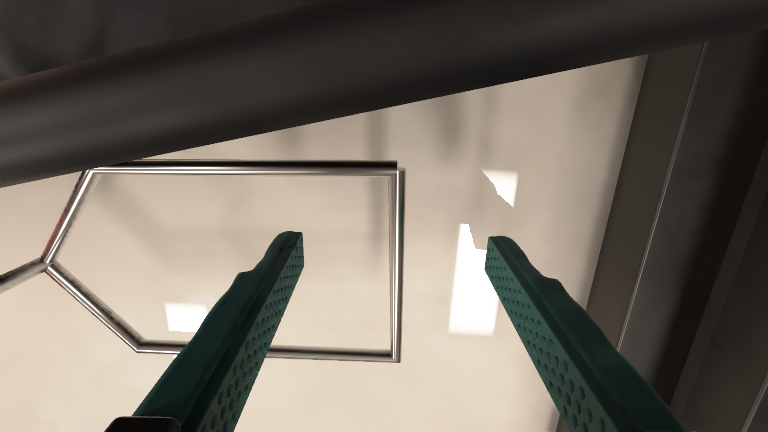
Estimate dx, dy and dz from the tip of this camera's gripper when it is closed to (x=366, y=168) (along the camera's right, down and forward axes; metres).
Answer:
(-0.012, -0.036, -0.005)

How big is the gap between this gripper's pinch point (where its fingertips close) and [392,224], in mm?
12

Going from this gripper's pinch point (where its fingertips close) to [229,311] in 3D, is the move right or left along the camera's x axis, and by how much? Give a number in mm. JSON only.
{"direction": "left", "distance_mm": 48}

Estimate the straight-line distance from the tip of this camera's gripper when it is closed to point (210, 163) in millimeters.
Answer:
91

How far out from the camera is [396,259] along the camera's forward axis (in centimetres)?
17.6

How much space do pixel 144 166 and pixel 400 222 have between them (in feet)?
0.387

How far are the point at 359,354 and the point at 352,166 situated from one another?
9.9 centimetres

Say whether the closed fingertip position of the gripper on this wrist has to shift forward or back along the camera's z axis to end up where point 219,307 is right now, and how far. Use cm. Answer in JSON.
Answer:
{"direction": "back", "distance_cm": 6.0}

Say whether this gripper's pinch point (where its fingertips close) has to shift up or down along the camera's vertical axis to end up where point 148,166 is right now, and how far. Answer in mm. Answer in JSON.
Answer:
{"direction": "up", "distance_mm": 38}

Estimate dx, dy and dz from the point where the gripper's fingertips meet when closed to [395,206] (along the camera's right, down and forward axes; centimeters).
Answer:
(0.0, -2.0, 0.0)

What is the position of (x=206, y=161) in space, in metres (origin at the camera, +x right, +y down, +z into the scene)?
(-0.079, -0.024, 0.168)

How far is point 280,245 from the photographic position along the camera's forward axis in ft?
0.486

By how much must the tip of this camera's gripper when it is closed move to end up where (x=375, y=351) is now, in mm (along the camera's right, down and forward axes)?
(-9, 56, 30)

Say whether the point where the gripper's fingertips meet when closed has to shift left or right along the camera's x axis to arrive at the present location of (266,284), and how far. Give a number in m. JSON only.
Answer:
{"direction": "left", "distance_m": 0.043}

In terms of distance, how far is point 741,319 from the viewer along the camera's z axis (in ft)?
0.562

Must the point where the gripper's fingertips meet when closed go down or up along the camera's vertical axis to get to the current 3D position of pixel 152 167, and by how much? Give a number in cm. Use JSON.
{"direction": "up", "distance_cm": 3.7}

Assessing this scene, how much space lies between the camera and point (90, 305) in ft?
0.644

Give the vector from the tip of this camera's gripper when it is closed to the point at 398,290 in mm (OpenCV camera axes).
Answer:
(2, 20, 14)

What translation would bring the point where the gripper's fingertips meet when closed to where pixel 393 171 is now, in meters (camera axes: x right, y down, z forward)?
(-0.001, -0.035, -0.005)
